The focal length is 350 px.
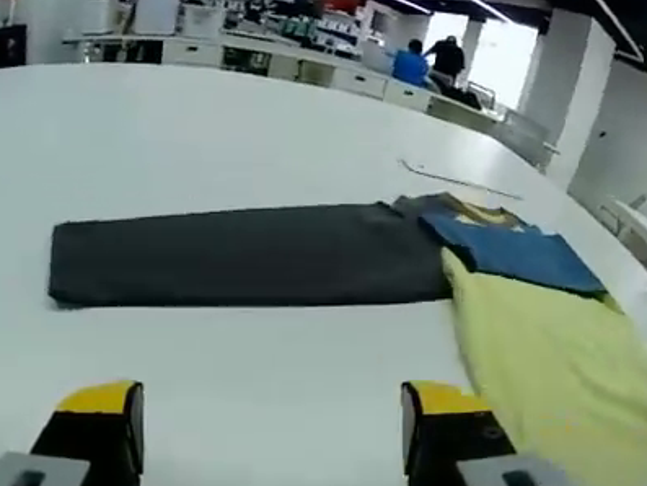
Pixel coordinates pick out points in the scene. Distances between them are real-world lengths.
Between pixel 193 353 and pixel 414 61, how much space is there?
103.96 inches

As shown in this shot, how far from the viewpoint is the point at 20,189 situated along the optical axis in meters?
0.233

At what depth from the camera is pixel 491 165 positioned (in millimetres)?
767

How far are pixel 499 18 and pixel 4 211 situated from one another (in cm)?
666.2

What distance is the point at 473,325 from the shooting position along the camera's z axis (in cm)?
24.9

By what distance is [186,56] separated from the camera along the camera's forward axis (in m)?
1.719

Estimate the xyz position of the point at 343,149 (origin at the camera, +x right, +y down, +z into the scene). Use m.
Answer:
(0.033, -0.144, 0.519)

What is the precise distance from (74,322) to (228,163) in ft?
0.859

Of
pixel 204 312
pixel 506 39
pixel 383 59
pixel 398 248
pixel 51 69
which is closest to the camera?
pixel 204 312

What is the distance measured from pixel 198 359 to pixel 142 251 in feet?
0.326

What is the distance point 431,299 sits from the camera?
10.86 inches

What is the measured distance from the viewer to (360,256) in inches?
11.48

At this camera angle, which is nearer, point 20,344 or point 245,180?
point 20,344

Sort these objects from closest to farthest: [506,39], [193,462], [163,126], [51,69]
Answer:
[193,462]
[163,126]
[51,69]
[506,39]

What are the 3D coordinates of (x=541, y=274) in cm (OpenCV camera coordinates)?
(26.5, 3.7, 35.2)

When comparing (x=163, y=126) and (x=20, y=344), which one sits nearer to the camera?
(x=20, y=344)

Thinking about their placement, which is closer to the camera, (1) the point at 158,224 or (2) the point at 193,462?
(2) the point at 193,462

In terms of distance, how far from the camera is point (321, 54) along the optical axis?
8.122 ft

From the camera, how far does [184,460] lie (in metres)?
0.122

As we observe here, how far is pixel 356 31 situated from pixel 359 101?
16.842 ft

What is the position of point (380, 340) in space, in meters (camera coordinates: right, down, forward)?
(0.039, 0.064, 0.221)

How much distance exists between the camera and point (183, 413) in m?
0.141

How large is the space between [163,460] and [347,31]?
19.642 ft
